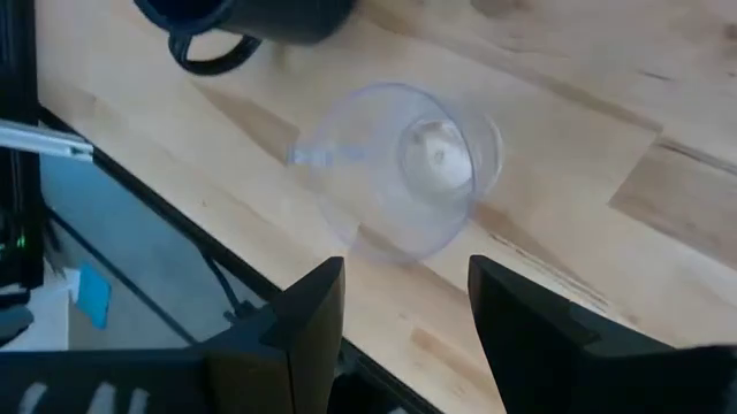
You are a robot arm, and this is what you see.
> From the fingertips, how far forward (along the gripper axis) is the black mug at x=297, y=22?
132 millimeters
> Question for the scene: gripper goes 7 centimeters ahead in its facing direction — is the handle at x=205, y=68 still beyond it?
yes
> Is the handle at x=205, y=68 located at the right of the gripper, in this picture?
no
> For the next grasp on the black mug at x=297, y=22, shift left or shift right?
left
